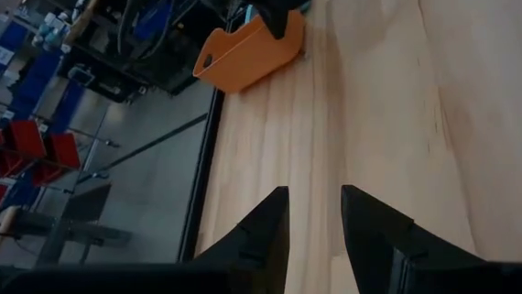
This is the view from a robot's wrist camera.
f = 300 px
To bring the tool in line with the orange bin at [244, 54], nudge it left.
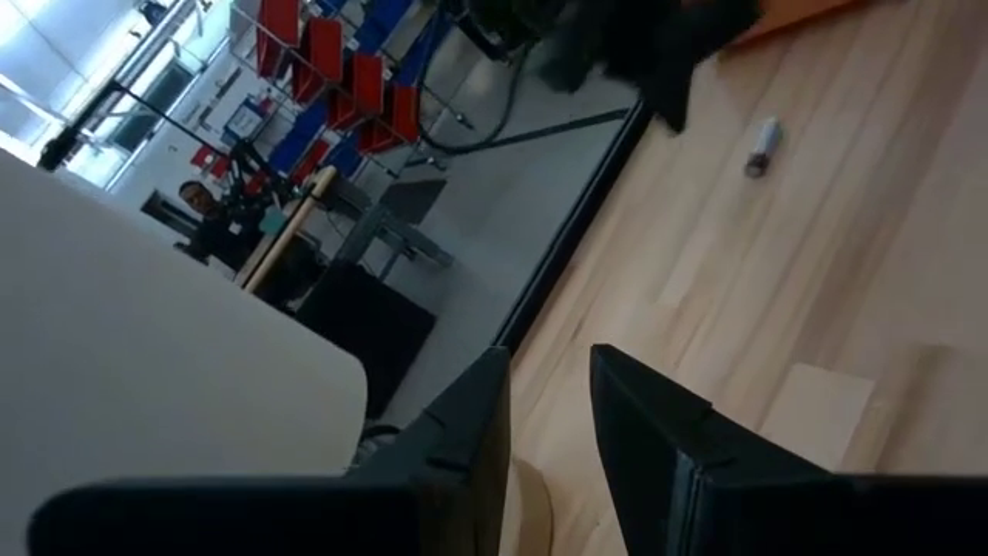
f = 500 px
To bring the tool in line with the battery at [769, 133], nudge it right.
